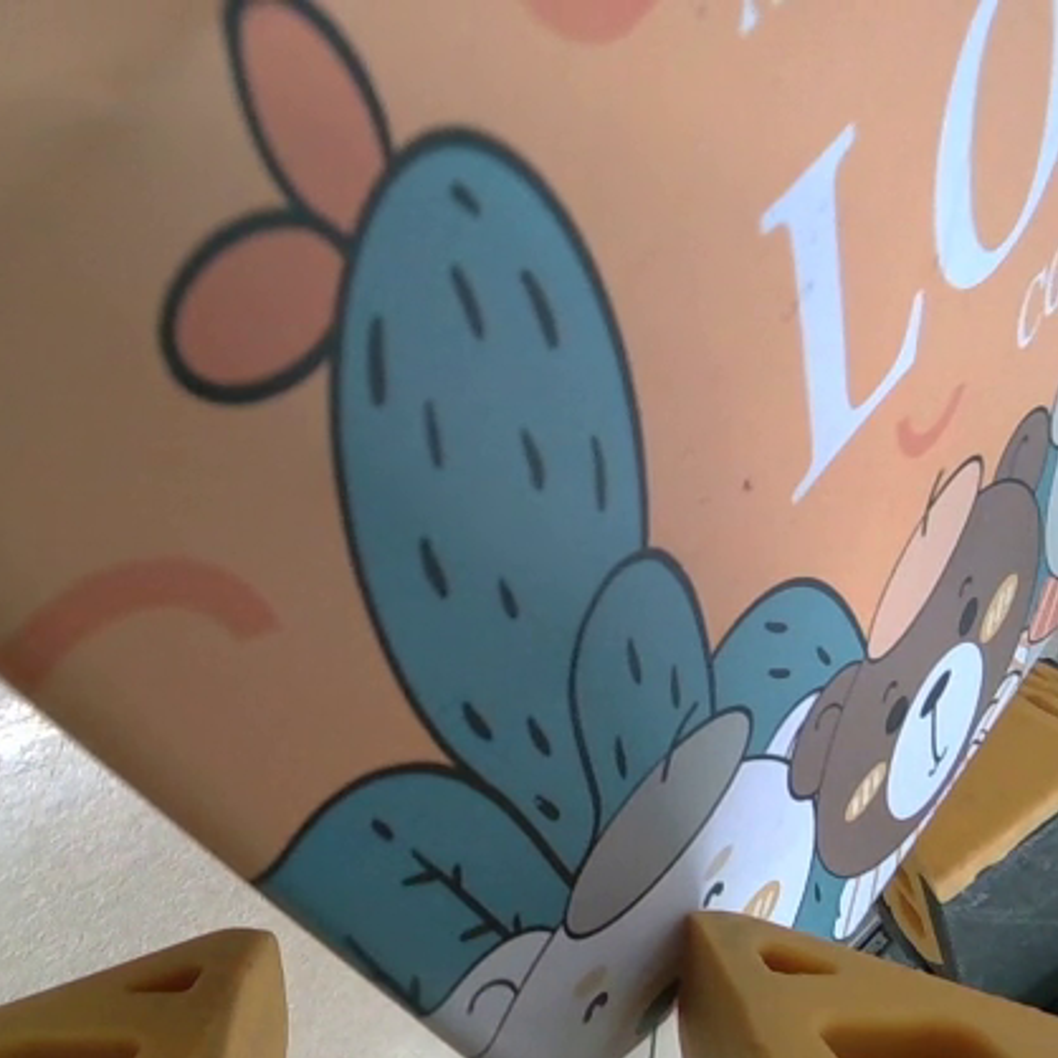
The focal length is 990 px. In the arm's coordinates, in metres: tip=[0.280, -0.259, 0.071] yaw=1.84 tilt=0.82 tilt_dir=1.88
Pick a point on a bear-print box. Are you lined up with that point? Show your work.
Bear-print box: pixel (535, 454)
Where the gripper would land, going straight down: (469, 961)
Offset right in the picture ≈ -0.013 m (measured in the arm's xy plane; from this camera angle, the point appears right of the landing spot)
Offset up in the picture ≈ 0.055 m
Picture right, in the arm's axes = (cos(yaw), sin(yaw)) = (cos(1.84), sin(1.84)) = (-0.266, 0.964)
Picture up, in the arm's axes = (-sin(yaw), cos(yaw)) = (-0.964, -0.266)
Move = offset right × picture right + offset up × picture up = -0.013 × (-0.266, 0.964) + 0.055 × (-0.964, -0.266) = (-0.050, -0.027) m
New position = tip + move = (0.280, -0.259) + (-0.050, -0.027) = (0.230, -0.286) m
Length of the move = √((-0.050)² + (-0.027)²) = 0.057 m
Lined up (within 0.02 m)? 0.057 ≥ 0.02, so no
